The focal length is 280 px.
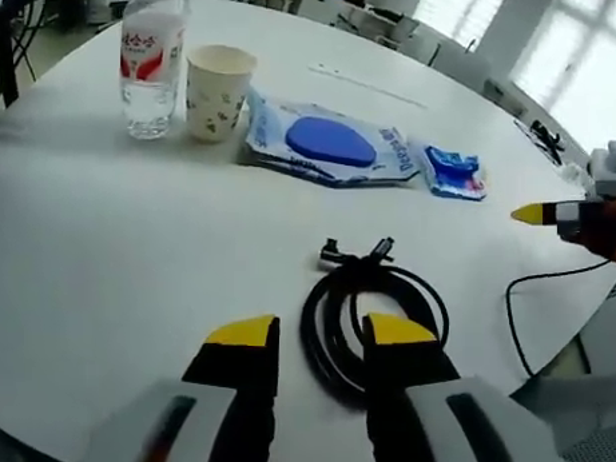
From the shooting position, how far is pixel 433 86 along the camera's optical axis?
0.784 m

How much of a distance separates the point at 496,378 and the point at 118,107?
0.478m

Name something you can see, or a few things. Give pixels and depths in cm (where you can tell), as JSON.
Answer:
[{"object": "coiled black cable", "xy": [338, 342]}, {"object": "paper cup", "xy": [215, 92], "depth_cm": 20.6}, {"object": "small blue wrapped packet", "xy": [454, 172], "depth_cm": 37.1}, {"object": "clear plastic bottle", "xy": [154, 43]}, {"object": "big round white table", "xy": [86, 235], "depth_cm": 15.7}]

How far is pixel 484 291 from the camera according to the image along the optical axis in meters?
0.258

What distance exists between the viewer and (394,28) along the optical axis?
2.728 meters

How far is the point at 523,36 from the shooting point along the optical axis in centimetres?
178.3

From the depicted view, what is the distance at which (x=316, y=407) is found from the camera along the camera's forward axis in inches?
5.89

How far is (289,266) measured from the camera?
8.14 inches

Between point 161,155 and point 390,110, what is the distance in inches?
16.20

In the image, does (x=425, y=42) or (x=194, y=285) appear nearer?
(x=194, y=285)

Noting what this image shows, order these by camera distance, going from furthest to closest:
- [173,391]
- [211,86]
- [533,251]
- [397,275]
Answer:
1. [533,251]
2. [397,275]
3. [211,86]
4. [173,391]

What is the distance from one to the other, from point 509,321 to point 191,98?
38.8 centimetres

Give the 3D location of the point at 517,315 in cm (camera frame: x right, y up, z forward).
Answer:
(23.9, -10.8, 25.0)

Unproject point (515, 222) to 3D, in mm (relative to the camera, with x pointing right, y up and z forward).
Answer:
(350, 3, 385)

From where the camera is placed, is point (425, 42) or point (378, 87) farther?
point (425, 42)

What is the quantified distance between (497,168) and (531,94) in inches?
99.58

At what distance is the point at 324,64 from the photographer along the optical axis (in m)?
0.518

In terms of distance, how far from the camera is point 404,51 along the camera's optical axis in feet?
9.177
